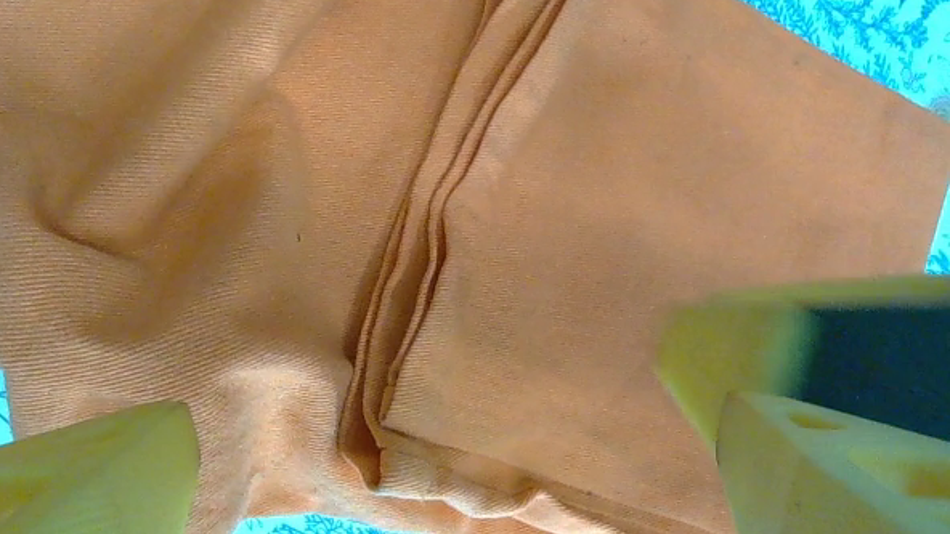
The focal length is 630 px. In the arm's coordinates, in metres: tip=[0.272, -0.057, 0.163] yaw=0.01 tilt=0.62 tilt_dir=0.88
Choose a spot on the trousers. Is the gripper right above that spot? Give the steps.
Trousers: pixel (244, 133)
Where the gripper would land: (299, 309)
Gap right in the picture ≈ -0.014 m
Gap up in the picture ≈ 0.058 m
Picture right, in the arm's axes = (cos(yaw), sin(yaw)) = (cos(0.01), sin(0.01)) = (1.000, 0.010)
Picture up, in the arm's axes = (-sin(yaw), cos(yaw)) = (-0.010, 1.000)
Move = gap right · picture right + gap up · picture up = -0.014 · (1.000, 0.010) + 0.058 · (-0.010, 1.000) = (-0.015, 0.058) m
New position = tip + move = (0.272, -0.057) + (-0.015, 0.058) = (0.257, 0.001) m
Distance to move = √((-0.015)² + 0.058²) = 0.060 m
Lined up (within 0.02 m)? 0.060 ≥ 0.02, so no
